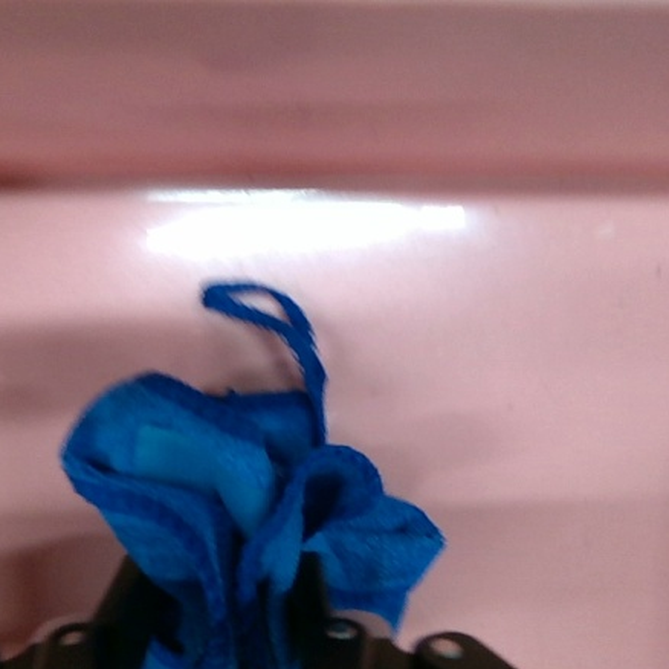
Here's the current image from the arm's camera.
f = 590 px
[request] Relative to the gripper, how far over to the left or right is the pink bin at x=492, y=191 in cm? Roughly is fine. Use a full sentence.
[reply] The side offset from the fingertips to the pink bin works out to 8 cm to the right.
[request] wrist camera vertical offset from the gripper's centerline to the pink bin
Answer in cm. Roughly is fine. Use a full sentence.
[reply] In the tool frame, the up-or-down offset from the tool line to the pink bin is 11 cm up.
[request] What's the remaining forward stroke to the pink bin in cm? Roughly is fine. Use a full sentence.
[reply] Moving straight along its axis, the tool tip reaches the level of the pink bin after 2 cm.
